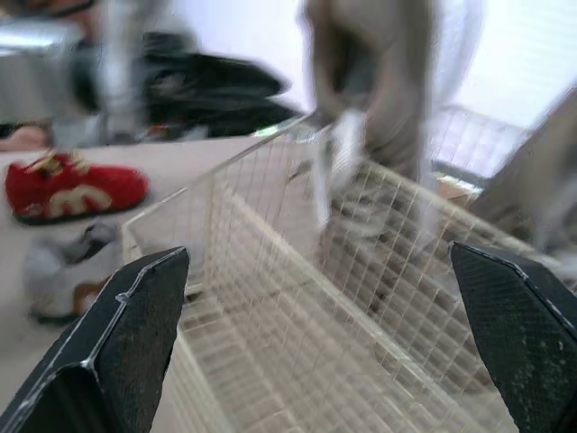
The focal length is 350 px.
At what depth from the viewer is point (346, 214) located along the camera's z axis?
244mm

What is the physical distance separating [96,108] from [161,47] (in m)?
0.060

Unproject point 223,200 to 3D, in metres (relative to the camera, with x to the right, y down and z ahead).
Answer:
(-0.049, -0.014, 0.262)

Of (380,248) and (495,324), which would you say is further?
(380,248)

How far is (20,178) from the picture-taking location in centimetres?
38.7

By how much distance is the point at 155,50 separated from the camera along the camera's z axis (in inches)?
8.84

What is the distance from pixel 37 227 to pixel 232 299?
25.5 centimetres

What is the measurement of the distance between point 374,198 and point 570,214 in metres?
0.108

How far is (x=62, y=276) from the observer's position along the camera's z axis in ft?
0.915

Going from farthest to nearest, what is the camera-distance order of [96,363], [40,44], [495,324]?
[40,44] → [495,324] → [96,363]

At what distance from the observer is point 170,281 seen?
8.7cm

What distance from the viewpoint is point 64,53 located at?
0.699 ft

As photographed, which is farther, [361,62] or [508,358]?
[361,62]

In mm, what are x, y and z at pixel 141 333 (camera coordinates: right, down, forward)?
(-29, 23, 70)

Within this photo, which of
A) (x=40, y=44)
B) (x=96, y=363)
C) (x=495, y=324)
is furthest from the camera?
(x=40, y=44)

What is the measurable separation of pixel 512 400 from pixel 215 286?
0.919 ft

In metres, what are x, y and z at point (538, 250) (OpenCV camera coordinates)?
(0.128, 0.015, 0.177)

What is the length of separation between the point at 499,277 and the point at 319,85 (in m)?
0.211

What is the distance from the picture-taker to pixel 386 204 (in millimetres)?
239

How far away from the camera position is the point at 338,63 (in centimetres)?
24.4

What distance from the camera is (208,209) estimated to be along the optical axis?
26.9cm

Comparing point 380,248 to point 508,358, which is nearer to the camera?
point 508,358
